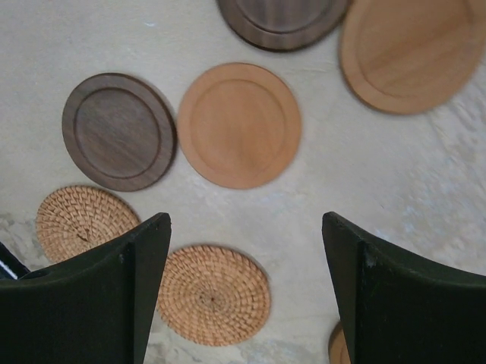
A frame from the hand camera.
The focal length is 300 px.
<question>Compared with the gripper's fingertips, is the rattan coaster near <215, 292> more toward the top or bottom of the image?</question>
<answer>The rattan coaster near <215, 292> is closer to the bottom edge than the gripper's fingertips.</answer>
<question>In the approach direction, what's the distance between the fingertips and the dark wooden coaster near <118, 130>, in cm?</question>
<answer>It's 9.3 centimetres.</answer>
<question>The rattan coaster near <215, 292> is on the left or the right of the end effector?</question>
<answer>Easy: left.</answer>
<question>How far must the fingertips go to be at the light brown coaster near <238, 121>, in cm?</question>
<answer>Roughly 8.9 centimetres.</answer>
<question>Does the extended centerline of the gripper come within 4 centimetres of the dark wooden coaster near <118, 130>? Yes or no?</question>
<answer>No.</answer>
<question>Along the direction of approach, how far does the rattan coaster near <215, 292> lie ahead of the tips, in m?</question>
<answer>0.010 metres along the approach axis.</answer>
